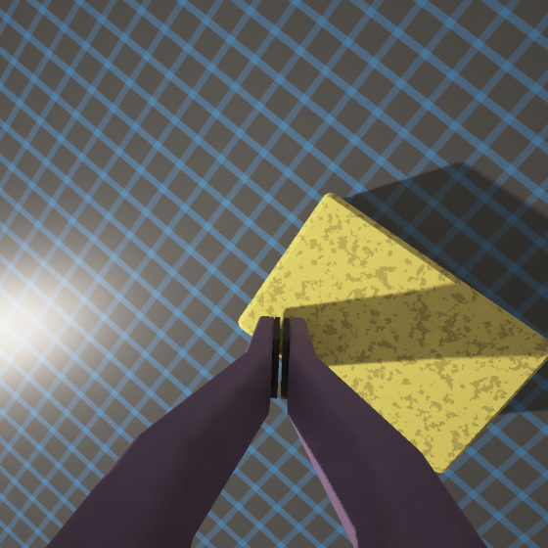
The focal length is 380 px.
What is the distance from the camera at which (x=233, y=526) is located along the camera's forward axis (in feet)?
0.642

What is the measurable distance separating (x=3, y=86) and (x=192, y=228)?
123 mm

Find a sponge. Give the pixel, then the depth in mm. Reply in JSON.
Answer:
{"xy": [399, 330], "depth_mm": 131}

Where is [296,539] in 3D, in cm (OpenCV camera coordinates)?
(1.1, 13.4, 19.0)

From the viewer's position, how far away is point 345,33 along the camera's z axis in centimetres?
16.1

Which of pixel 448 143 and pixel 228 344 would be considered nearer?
pixel 448 143

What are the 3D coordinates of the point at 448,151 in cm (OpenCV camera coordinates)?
(7.4, -5.2, 15.9)

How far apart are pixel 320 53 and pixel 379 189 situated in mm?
64

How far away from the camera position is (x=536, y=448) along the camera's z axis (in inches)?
6.51

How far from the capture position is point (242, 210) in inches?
6.97

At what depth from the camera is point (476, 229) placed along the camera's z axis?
0.160m

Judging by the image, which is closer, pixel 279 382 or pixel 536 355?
pixel 536 355

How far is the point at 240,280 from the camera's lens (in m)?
0.181

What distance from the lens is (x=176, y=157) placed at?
0.180 meters

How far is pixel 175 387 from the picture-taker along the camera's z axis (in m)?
0.193

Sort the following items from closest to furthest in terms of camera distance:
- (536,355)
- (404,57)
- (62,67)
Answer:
(536,355), (404,57), (62,67)

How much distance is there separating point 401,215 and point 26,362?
21.0 cm

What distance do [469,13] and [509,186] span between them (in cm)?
7.2
